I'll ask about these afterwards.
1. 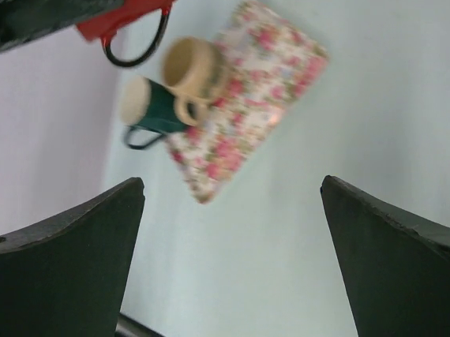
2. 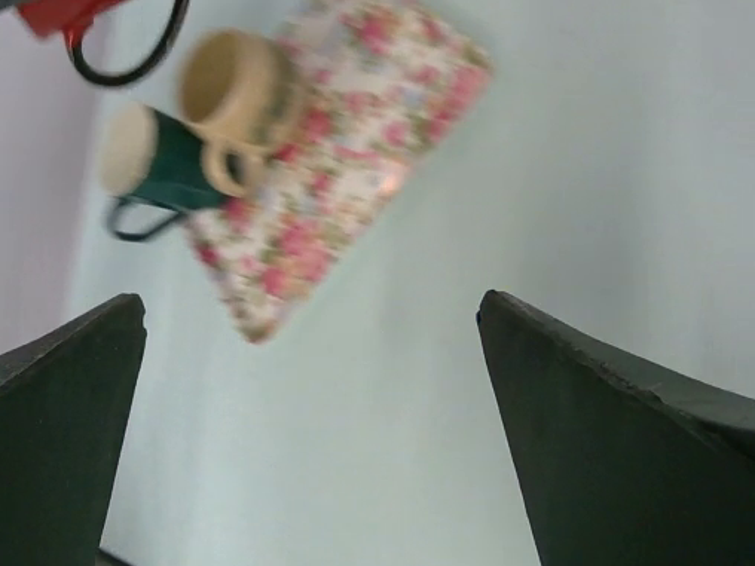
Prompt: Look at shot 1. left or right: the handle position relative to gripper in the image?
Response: Left.

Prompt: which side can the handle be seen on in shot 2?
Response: Left.

